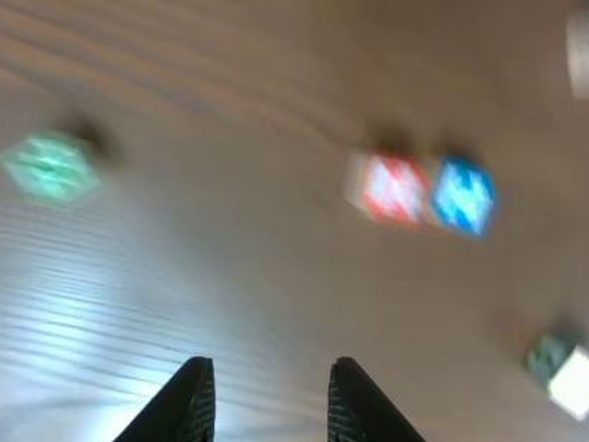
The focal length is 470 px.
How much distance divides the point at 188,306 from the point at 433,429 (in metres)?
0.188

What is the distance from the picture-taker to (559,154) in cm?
31.1

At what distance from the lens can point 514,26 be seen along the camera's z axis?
11.57 inches

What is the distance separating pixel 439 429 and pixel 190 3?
0.318m

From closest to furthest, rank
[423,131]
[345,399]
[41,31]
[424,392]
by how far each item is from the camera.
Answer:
1. [345,399]
2. [41,31]
3. [423,131]
4. [424,392]

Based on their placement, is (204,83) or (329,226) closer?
(204,83)

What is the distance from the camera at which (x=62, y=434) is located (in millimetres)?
290

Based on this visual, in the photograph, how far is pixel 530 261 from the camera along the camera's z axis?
0.320m

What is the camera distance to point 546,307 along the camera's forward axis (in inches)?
12.86

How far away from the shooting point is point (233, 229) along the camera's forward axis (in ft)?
0.940

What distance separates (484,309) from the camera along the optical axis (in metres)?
0.320

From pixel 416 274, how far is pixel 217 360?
13.8 cm

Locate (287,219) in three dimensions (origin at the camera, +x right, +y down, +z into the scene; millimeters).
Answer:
(-5, -1, 291)

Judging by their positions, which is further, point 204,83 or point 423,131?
point 423,131

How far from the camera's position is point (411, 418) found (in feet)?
1.065

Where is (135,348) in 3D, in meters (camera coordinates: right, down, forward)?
(-0.100, 0.080, 0.289)

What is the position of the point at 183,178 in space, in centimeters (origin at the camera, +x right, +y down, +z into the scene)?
(-6.7, -2.5, 27.7)

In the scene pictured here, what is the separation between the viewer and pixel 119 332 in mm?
286

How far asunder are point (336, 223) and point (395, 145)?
6.0 centimetres

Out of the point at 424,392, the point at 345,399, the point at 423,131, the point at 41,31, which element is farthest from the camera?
the point at 424,392

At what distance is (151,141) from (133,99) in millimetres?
26

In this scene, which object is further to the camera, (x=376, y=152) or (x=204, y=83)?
(x=376, y=152)

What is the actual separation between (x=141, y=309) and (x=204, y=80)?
144 mm
